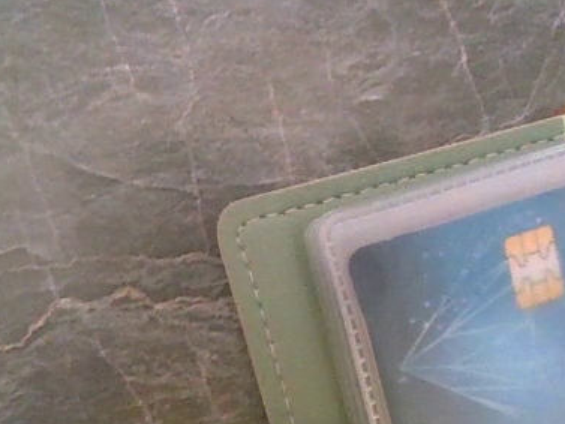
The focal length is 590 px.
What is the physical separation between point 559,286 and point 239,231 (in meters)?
0.05

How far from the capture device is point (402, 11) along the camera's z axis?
0.10m

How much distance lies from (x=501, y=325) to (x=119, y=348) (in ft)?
0.18

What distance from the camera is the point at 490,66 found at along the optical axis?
98 mm

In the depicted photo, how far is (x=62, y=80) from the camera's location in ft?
0.28

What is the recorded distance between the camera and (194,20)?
9.0cm

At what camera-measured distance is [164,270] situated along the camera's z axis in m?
0.09

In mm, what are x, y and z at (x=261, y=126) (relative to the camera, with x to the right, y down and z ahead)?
(-3, -13, 91)

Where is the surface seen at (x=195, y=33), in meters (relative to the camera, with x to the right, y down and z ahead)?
(-0.013, -0.026, 0.090)

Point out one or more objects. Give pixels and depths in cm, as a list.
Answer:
- blue credit card (537, 396): 8.5 cm

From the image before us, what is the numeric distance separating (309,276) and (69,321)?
36 mm

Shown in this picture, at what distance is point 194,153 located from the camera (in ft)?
0.29

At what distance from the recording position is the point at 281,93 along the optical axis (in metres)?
0.09

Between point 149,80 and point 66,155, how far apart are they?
0.02m

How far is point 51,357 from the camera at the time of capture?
0.280 ft
